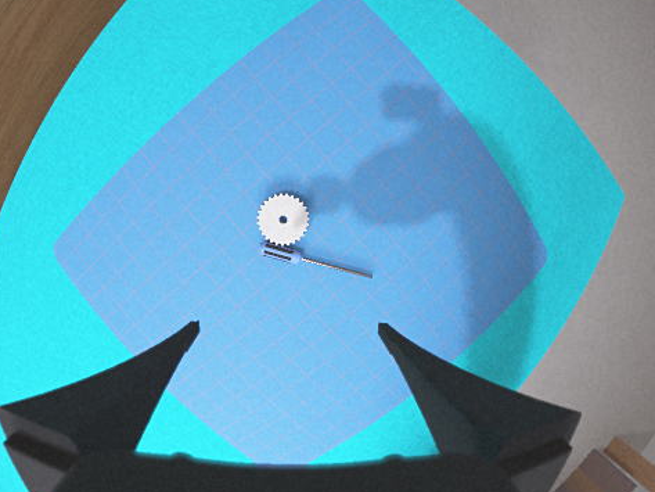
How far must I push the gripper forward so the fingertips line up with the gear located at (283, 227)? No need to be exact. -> 16 centimetres
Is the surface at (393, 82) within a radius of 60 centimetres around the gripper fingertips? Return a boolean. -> true
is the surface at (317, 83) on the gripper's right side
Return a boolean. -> true
